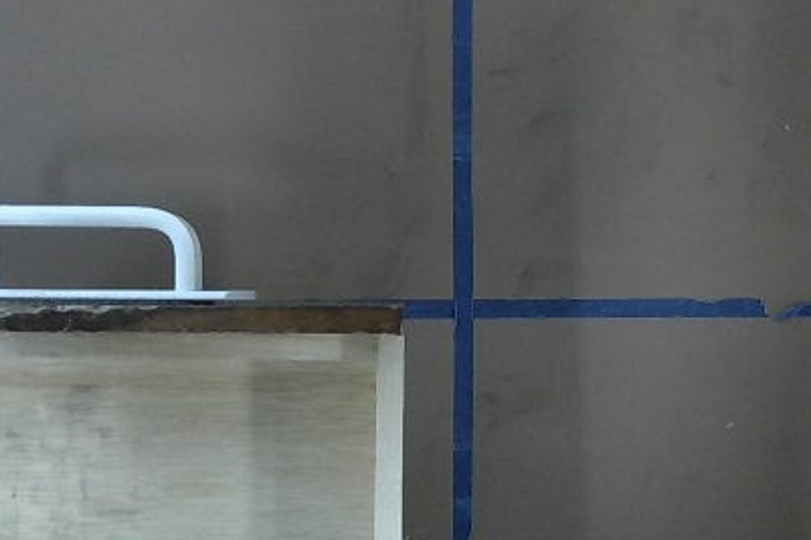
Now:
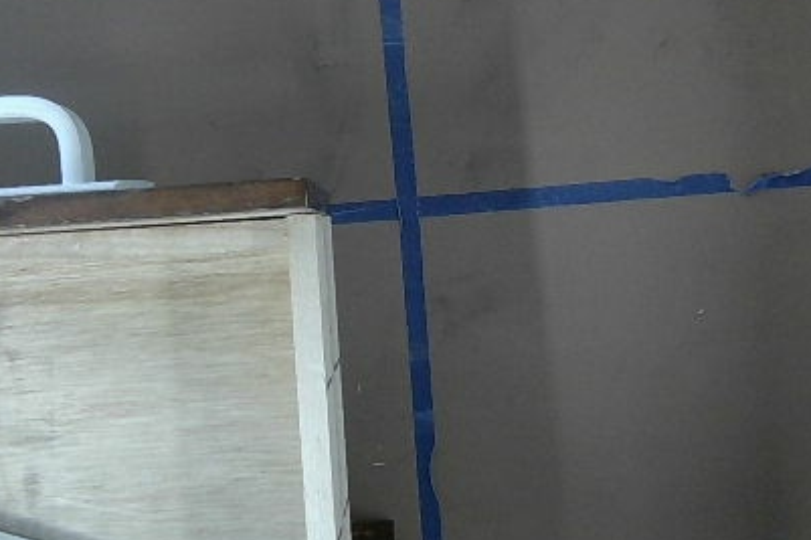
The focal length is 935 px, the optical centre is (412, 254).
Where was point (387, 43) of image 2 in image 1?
[456, 157]
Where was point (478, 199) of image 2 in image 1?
[529, 305]
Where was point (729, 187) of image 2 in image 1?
[763, 312]
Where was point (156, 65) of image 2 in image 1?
[242, 161]
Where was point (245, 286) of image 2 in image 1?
[324, 385]
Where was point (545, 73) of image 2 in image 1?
[599, 195]
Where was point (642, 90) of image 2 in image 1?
[688, 217]
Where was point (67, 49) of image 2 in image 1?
[162, 140]
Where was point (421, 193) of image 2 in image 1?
[477, 296]
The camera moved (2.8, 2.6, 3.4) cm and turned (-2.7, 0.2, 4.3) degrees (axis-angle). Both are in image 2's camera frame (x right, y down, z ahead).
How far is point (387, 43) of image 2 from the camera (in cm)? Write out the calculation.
In image 1: (456, 157)
Lens distortion: small
Corrected for the turn = (456, 157) rotated by (2.7, -0.2, -4.3) degrees = (444, 109)
Disparity in y = 109 - 43 = 66 px
Pixels from centre = 109 - 254 = -145 px
Depth = (focal length * move down - pixels from centre * move ahead) / disparity = (935 * 2.6 - (-145) * 3.4) / 66 = (2431 - (-493)) / 66 = 2924 / 66 = 44.3 cm
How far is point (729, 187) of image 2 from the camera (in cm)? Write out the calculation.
In image 1: (763, 312)
Lens distortion: small
Corrected for the turn = (763, 312) rotated by (2.7, -0.2, -4.3) degrees = (761, 242)
Disparity in y = 242 - 187 = 55 px
Pixels from centre = 242 - 254 = -12 px
Depth = (focal length * move down - pixels from centre * move ahead) / disparity = (935 * 2.6 - (-12) * 3.4) / 55 = (2431 - (-40.8)) / 55 = 2471.8 / 55 = 44.9 cm
